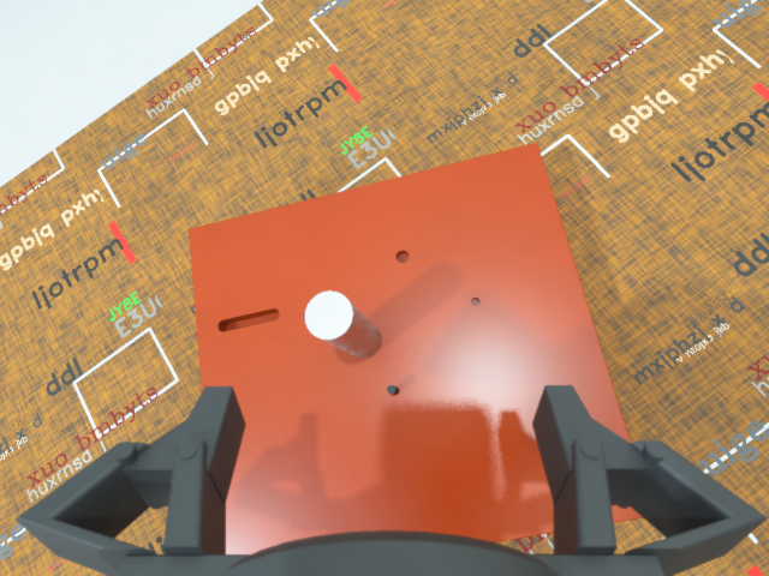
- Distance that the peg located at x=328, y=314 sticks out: 3 inches
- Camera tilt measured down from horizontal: 73 degrees
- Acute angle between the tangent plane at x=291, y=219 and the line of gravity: 90 degrees
